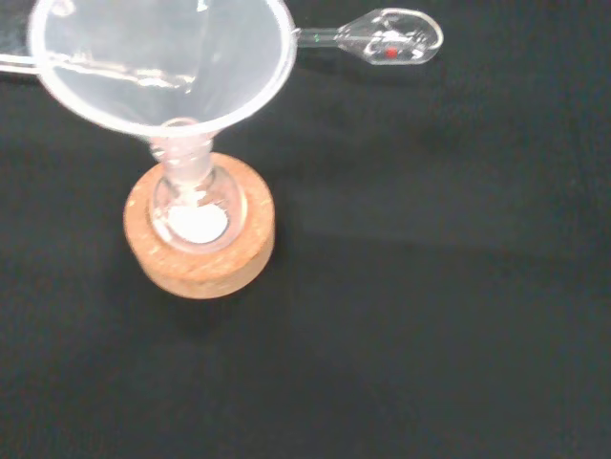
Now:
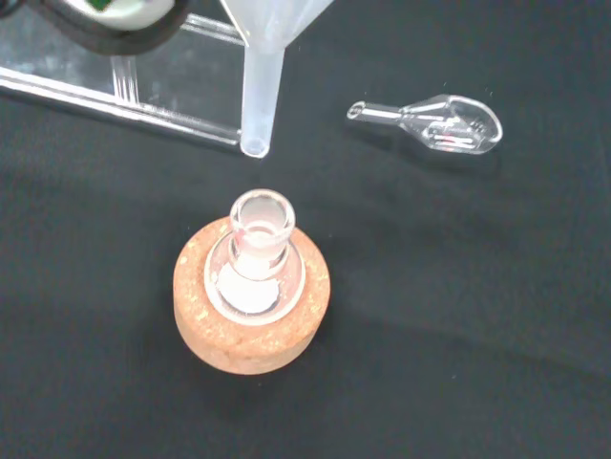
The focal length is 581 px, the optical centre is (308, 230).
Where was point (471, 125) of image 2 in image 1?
[411, 36]
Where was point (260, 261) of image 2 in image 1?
[193, 192]
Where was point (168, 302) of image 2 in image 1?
[130, 244]
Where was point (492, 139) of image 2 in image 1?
[432, 46]
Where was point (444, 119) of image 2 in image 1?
[382, 33]
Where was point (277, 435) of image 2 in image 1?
[241, 348]
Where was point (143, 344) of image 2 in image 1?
[111, 284]
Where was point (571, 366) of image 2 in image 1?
[519, 254]
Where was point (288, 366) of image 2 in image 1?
[248, 287]
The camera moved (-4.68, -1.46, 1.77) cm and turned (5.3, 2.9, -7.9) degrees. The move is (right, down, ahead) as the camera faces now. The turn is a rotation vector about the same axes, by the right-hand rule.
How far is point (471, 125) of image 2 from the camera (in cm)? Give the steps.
In image 1: (411, 36)
Lens distortion: small
Without the rotation = (411, 36) rotated by (-5.3, -2.9, 7.9) degrees = (400, 109)
Parallax in x = 400 - 471 = -71 px
Pixels from centre = 400 - 308 = 92 px
Depth = (focal length * move right - pixels from centre * move ahead) / parallax = (581 * (-4.68) - 92 * 1.77) / (-71) = (-2719.08 - 162.84) / (-71) = -2881.92 / (-71) = 40.6 cm
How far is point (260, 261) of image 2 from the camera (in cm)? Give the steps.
In image 1: (193, 192)
Lens distortion: small
Without the rotation = (193, 192) rotated by (-5.3, -2.9, 7.9) degrees = (165, 228)
Parallax in x = 165 - 260 = -95 px
Pixels from centre = 165 - 308 = -143 px
Depth = (focal length * move right - pixels from centre * move ahead) / parallax = (581 * (-4.68) - (-143) * 1.77) / (-95) = (-2719.08 - (-253.11)) / (-95) = -2465.97 / (-95) = 26.0 cm
